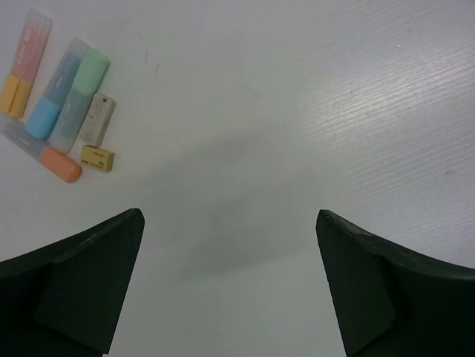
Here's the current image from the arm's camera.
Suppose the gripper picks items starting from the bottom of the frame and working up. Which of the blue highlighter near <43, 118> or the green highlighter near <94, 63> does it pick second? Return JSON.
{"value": "the green highlighter"}

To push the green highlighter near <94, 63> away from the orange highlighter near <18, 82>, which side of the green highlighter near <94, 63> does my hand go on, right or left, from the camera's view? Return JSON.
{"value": "left"}

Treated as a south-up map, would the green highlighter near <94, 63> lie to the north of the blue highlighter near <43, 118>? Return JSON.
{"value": "no"}

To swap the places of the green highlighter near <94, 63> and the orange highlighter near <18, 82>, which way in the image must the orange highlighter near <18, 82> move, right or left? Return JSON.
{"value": "right"}

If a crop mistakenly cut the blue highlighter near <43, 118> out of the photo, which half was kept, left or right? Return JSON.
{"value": "right"}

